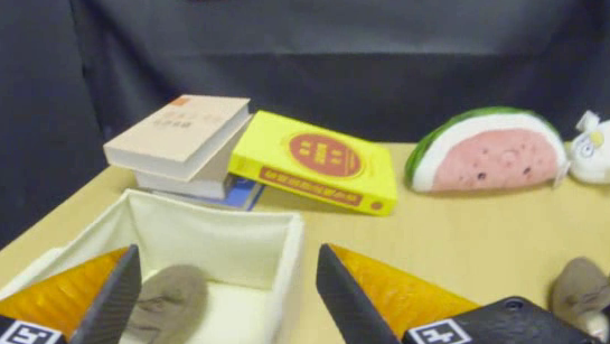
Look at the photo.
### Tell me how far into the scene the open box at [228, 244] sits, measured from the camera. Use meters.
About 0.369 meters

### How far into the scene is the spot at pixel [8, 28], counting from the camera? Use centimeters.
About 59.9 centimeters

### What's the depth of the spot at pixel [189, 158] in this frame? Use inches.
About 20.6 inches

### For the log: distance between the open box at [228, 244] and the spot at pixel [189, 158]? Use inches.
About 8.3 inches

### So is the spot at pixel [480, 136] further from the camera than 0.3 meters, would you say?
Yep

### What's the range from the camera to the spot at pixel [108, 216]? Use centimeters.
About 33.7 centimeters

